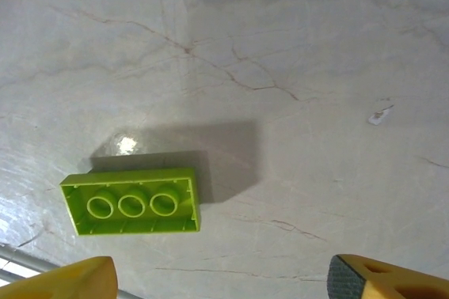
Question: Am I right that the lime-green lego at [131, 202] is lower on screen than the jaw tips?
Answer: no

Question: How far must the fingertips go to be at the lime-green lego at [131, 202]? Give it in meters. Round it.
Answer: 0.08

